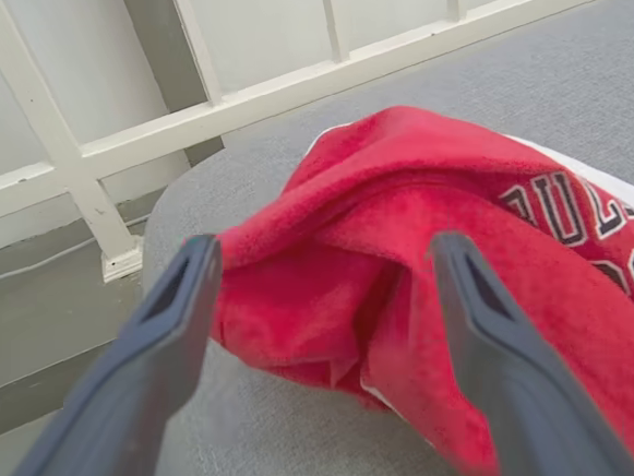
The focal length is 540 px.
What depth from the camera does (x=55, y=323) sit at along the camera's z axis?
70.3 cm

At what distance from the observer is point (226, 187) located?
1.248 ft

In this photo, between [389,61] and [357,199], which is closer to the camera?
[357,199]

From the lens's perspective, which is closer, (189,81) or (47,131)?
(47,131)

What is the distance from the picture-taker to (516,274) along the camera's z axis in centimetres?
13.5

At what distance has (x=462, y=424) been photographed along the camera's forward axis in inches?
5.38

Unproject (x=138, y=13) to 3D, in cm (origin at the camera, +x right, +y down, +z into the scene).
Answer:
(-26.3, -32.9, 75.8)

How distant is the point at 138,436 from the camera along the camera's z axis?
71mm

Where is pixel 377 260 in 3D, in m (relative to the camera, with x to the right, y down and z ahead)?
(0.016, 0.006, 0.147)

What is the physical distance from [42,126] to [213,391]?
49.7 centimetres

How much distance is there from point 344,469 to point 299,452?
0.070ft

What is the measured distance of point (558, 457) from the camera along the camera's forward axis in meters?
0.07

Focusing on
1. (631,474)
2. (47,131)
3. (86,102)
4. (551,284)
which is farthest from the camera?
(86,102)

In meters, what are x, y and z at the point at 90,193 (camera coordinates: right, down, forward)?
(-0.296, -0.057, 0.686)

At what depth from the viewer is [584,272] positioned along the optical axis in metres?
0.14

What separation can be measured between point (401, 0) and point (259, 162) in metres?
0.69

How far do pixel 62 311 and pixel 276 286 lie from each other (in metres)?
0.65

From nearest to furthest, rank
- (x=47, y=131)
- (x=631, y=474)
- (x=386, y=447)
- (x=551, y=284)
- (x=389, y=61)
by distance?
(x=631, y=474)
(x=551, y=284)
(x=386, y=447)
(x=47, y=131)
(x=389, y=61)

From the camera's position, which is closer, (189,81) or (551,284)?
(551,284)

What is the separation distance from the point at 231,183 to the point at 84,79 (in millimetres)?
596

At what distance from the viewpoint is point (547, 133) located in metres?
0.30

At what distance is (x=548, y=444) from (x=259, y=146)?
1.189ft

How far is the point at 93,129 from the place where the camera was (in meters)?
0.88
